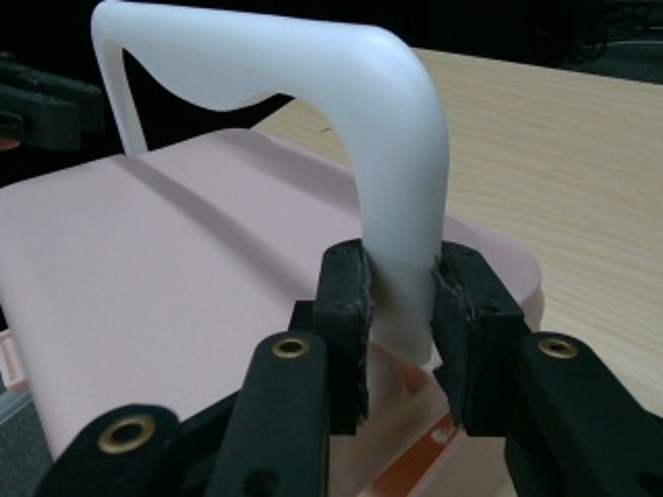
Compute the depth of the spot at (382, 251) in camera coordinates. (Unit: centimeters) 8.9
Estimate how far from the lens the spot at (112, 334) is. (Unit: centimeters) 11.9
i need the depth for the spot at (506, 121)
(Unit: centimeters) 46.8
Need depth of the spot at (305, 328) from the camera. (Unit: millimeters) 78
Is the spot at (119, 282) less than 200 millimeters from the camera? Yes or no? yes
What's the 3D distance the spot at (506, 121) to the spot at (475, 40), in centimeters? 117.5
